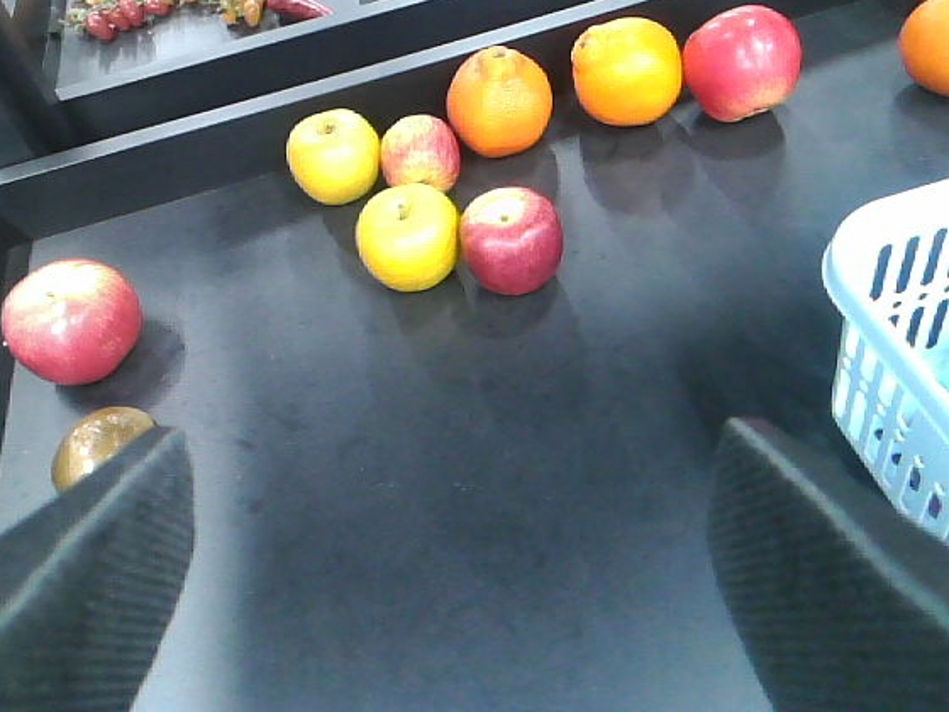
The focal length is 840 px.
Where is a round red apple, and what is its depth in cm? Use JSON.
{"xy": [73, 314], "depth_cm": 60.3}
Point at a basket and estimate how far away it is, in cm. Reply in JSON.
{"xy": [921, 263], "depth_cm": 46.4}
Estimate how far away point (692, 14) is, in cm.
79.6
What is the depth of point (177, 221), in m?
0.770
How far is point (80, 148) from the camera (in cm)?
75.3
